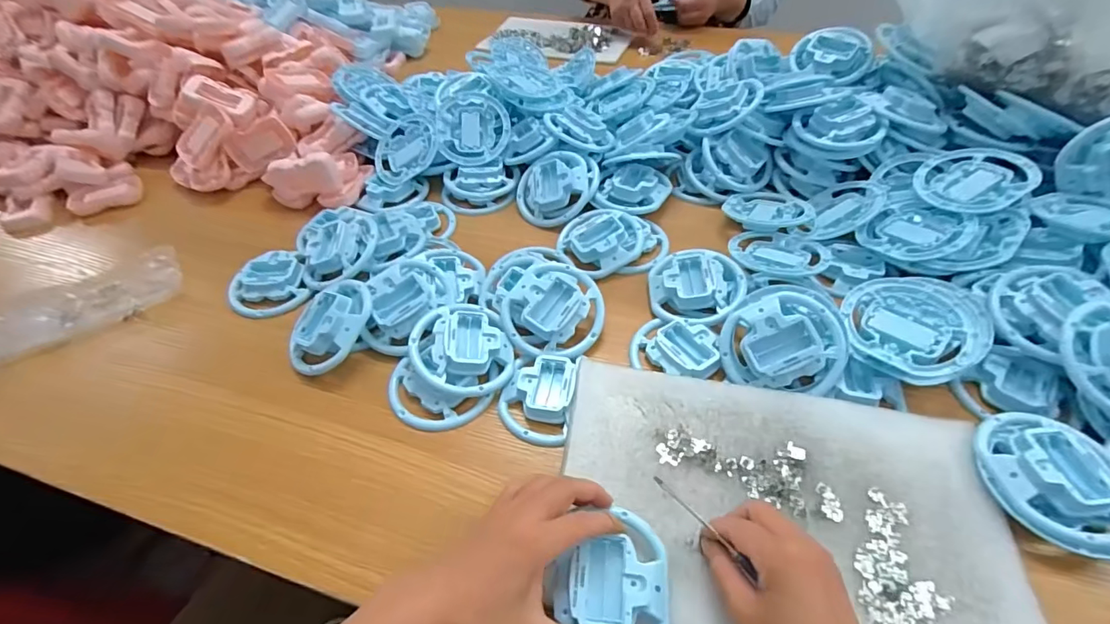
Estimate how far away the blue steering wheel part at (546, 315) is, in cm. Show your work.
Edges: (499, 310), (605, 310)
Real span ≈ 10.8 cm
Span in the image = 605 − 499 = 106 px
Focal length ≈ 490 px
Distance = focal length × real span / span in the image = 490 × 10.8 / 106 = 49.9 cm
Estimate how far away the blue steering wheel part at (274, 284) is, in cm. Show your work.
Edges: (226, 293), (312, 293)
Real span ≈ 9.9 cm
Span in the image = 312 − 226 = 86 px
Distance = focal length × real span / span in the image = 490 × 9.9 / 86 = 56.4 cm
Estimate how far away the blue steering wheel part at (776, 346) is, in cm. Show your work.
Edges: (718, 342), (848, 342)
Real span ≈ 12.0 cm
Span in the image = 848 − 718 = 130 px
Distance = focal length × real span / span in the image = 490 × 12.0 / 130 = 45.2 cm
